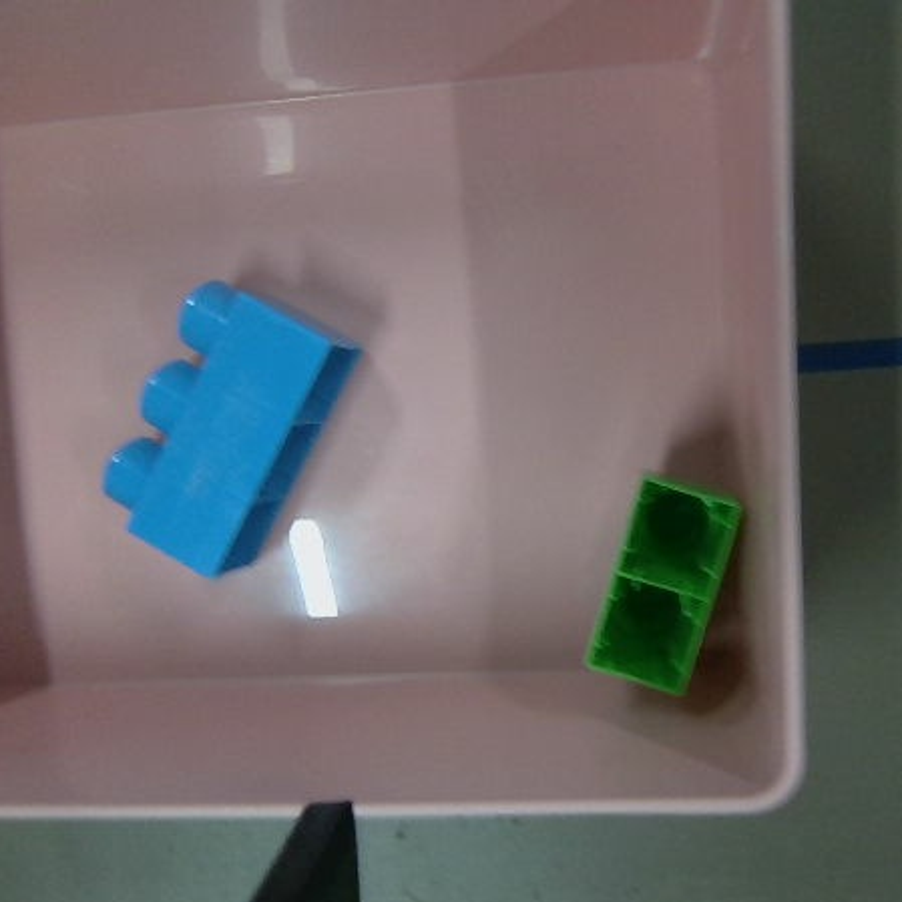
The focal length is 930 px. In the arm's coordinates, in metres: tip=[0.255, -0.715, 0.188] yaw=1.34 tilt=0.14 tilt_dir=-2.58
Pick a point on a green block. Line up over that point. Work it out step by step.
Green block: pixel (680, 537)
Going straight down, the gripper lands at: (650, 655)
Error right in the image ≈ 0.011 m
Error up in the image ≈ 0.036 m
Image right, in the arm's axes = (cos(yaw), sin(yaw)) = (cos(1.34), sin(1.34)) = (0.229, 0.973)
Image up, in the arm's axes = (-sin(yaw), cos(yaw)) = (-0.973, 0.229)
Move = error right * image right + error up * image up = 0.011 * (0.229, 0.973) + 0.036 * (-0.973, 0.229) = (-0.033, 0.019) m
Goal = tip + move = (0.255, -0.715) + (-0.033, 0.019) = (0.222, -0.696) m
Length of the move = sqrt((-0.033)^2 + 0.019^2) = 0.038 m
Lined up before the move (within 0.02 m)? 0.038 >= 0.02, so no
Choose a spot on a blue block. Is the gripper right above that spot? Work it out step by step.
Blue block: pixel (244, 412)
Going straight down, the gripper lands at: (650, 655)
Error right in the image ≈ -0.137 m
Error up in the image ≈ 0.082 m
Image right, in the arm's axes = (cos(yaw), sin(yaw)) = (cos(1.34), sin(1.34)) = (0.229, 0.973)
Image up, in the arm's axes = (-sin(yaw), cos(yaw)) = (-0.973, 0.229)
Move = error right * image right + error up * image up = -0.137 * (0.229, 0.973) + 0.082 * (-0.973, 0.229) = (-0.111, -0.115) m
Goal = tip + move = (0.255, -0.715) + (-0.111, -0.115) = (0.144, -0.830) m
Length of the move = sqrt((-0.111)^2 + (-0.115)^2) = 0.160 m
Lined up (within 0.02 m)? 0.160 >= 0.02, so no
